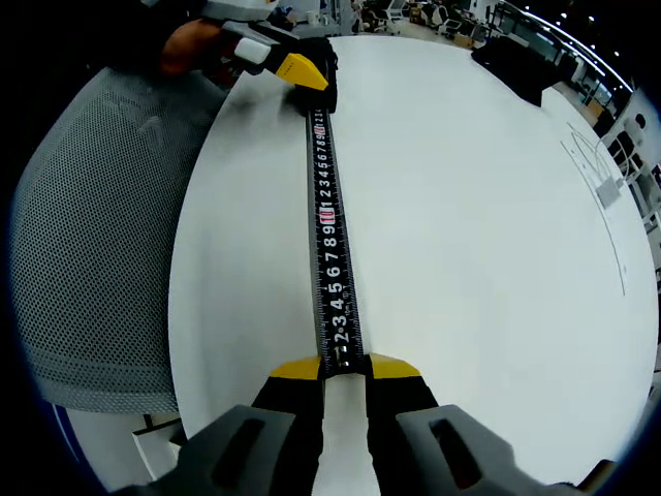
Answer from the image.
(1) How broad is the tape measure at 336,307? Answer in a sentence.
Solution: The tape measure at 336,307 has a width of 2.3 cm.
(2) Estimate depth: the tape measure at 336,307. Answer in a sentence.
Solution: In this image, the depth of the tape measure at 336,307 is roughly 12.4 cm.
